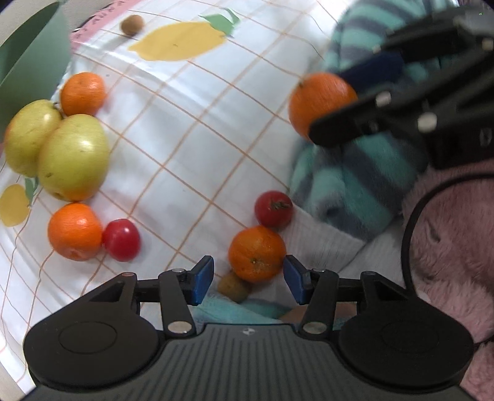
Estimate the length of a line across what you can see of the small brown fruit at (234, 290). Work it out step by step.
True size: about 2.5 cm
Endpoints: (221, 278), (245, 299)
Apparent size = sqrt((245 - 221)^2 + (299 - 278)^2) = 32 px
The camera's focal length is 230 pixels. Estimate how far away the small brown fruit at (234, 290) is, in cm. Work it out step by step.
Depth = focal length * true size / apparent size = 230 * 2.5 / 32 = 18.0 cm
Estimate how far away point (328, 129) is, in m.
0.108
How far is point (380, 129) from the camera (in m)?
0.085
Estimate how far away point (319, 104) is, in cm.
11.0
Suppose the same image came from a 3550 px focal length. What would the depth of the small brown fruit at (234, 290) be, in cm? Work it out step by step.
Depth = focal length * true size / apparent size = 3550 * 2.5 / 32 = 277.3 cm
